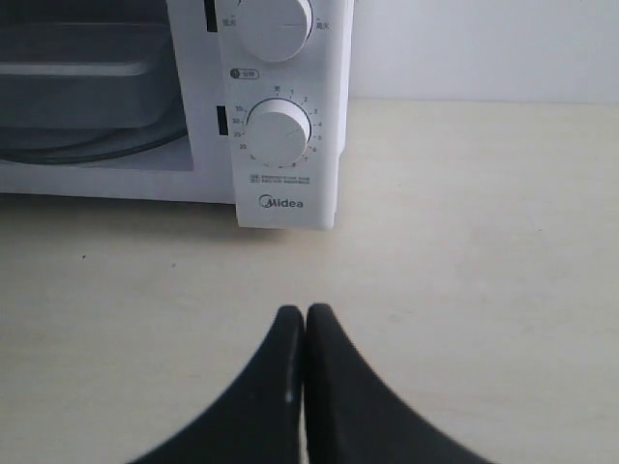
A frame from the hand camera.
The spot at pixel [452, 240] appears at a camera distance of 16.2 in.
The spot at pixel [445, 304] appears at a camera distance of 13.9 in.
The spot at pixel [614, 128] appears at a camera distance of 23.0 in.
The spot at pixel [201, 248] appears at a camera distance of 15.9 in.
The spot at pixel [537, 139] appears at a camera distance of 22.1 in.
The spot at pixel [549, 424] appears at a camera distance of 10.9 in.
